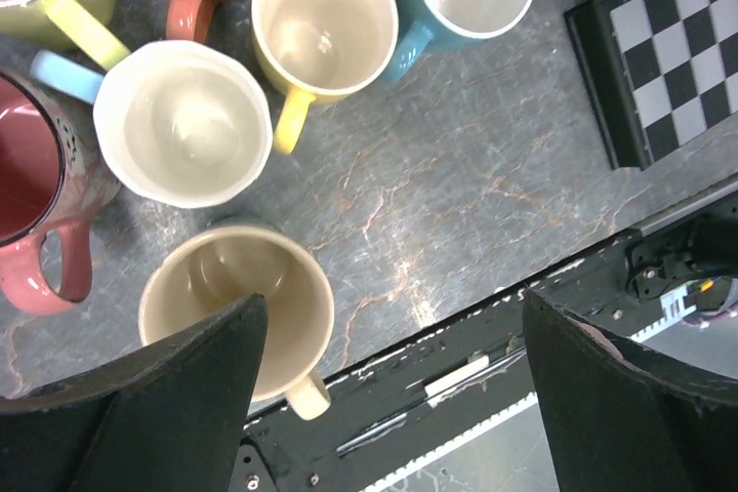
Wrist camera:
### Is the blue mug at <447, 25> further left than the gripper is?
No.

### Range to the tall cream mug at <323, 40>? Tell me briefly.
Around 33.4 cm.

### How far forward is the blue mug at <447, 25>, measured from the fingertips along where the gripper points? Tell me briefly.
18.9 cm.

### In which lateral direction, left or right, does the tall cream mug at <323, 40> sit relative to the gripper? Tell me briefly.
Left, no doubt.

### How far is it, along the gripper's heading, from the fingertips to the pink mug at <37, 181>? Tell me briefly.
14.0 cm in the pointing direction.

### How far should you strafe to line up with the pink mug at <37, 181>? Tell me briefly.
Close to 23.7 cm to the left.

